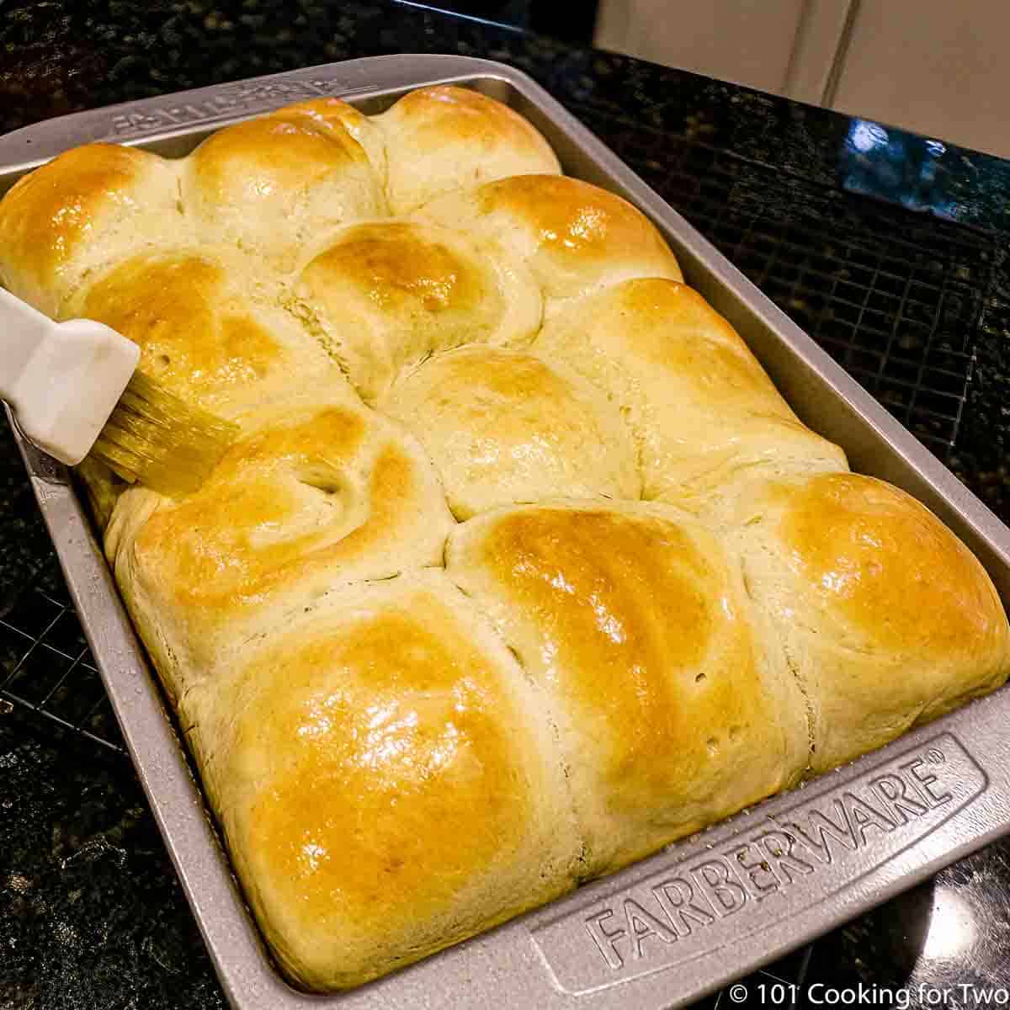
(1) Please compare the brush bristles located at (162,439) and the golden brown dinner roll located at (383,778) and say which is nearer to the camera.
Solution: It's the golden brown dinner roll.
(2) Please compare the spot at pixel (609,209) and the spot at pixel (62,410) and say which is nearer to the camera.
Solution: It's the spot at pixel (62,410).
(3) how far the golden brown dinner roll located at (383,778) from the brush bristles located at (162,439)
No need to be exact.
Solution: Best guess: 138 millimetres.
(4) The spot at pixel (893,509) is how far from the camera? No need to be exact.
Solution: About 488 millimetres from the camera.
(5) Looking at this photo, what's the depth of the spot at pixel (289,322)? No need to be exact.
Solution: Close to 532 millimetres.
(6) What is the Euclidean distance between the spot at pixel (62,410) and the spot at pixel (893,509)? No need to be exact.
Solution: About 262 millimetres, straight-line.
